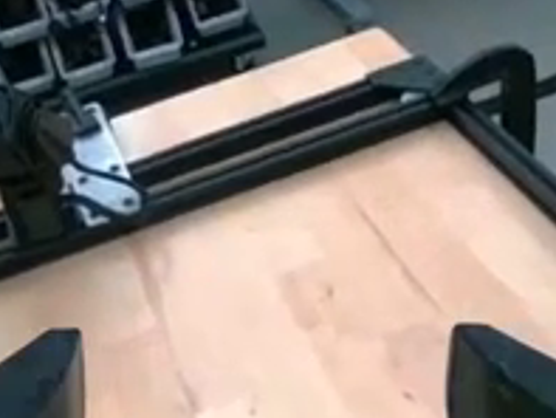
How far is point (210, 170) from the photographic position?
80.8 cm

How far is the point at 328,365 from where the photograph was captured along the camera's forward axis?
631 millimetres

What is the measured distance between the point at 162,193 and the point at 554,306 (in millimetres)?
331

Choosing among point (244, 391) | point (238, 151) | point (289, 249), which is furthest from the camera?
point (238, 151)

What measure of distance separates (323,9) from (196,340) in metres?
2.193

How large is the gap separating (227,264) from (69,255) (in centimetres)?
14.2

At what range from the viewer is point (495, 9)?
2.640 metres

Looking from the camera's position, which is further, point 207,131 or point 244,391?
point 207,131

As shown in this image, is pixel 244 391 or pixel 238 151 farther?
pixel 238 151

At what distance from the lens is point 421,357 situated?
0.627 metres

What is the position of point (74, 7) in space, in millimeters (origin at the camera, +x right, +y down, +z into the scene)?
(-531, -524, 2335)

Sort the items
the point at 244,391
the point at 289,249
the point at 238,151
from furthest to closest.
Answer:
1. the point at 238,151
2. the point at 289,249
3. the point at 244,391

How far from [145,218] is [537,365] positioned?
689 millimetres

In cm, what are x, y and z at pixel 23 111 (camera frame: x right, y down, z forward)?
(-19.6, -7.5, 68.6)

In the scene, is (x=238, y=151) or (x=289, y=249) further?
(x=238, y=151)

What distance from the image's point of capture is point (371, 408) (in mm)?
599

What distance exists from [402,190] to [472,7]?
2.038m

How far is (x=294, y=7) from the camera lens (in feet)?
9.146

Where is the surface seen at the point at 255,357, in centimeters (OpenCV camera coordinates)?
(-1.8, 10.4, 64.7)

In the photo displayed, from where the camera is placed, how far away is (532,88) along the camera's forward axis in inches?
33.33

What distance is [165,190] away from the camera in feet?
2.600

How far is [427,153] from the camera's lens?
2.611 feet

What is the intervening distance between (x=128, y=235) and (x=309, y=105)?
20.9 cm
